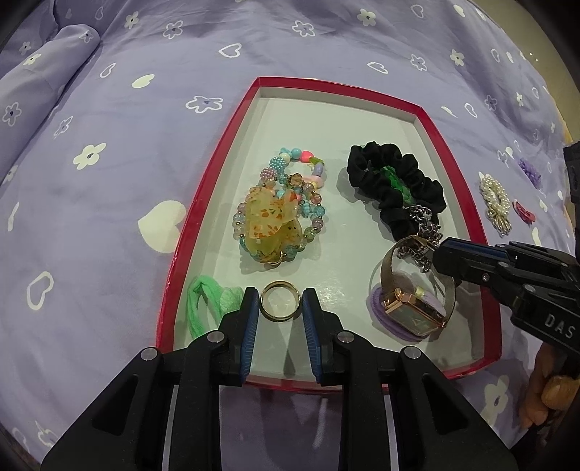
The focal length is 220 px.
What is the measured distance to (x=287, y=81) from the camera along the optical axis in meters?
0.219

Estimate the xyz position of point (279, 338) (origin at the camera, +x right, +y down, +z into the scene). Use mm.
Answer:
(0, 56, 117)

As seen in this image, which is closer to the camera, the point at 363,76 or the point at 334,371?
the point at 334,371

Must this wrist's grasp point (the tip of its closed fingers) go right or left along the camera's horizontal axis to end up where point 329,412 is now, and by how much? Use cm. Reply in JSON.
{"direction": "right", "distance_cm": 2.8}

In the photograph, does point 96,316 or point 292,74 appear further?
point 292,74

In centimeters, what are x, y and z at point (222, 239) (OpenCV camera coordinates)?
(-3.8, 0.1, 14.3)

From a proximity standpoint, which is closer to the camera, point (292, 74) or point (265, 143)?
point (265, 143)

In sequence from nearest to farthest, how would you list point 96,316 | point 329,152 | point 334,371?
1. point 334,371
2. point 96,316
3. point 329,152

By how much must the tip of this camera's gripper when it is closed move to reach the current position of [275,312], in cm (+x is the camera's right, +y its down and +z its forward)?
(-0.2, 0.7, -0.7)

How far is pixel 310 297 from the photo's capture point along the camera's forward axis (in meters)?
0.108

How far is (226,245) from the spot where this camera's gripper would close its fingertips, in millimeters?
47

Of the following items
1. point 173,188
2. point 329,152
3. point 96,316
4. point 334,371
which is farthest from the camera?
point 329,152

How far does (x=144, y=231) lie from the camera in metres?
0.136

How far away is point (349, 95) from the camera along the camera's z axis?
0.727 feet

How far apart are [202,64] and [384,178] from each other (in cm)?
29.7

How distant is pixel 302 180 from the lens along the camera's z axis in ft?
0.512

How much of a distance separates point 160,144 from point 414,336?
0.255 m

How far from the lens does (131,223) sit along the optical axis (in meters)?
0.137

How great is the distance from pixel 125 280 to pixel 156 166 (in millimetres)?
99

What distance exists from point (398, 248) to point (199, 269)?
0.127 metres

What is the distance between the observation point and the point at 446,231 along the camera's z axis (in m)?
0.153

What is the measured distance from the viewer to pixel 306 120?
210mm

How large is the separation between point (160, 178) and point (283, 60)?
0.841 ft

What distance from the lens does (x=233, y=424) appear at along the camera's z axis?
89 mm

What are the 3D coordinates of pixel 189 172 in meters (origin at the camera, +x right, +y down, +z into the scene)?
(-0.071, -0.052, 0.162)

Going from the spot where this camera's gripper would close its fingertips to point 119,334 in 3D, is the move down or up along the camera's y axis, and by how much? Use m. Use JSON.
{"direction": "down", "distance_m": 0.023}

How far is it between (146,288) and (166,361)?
69 millimetres
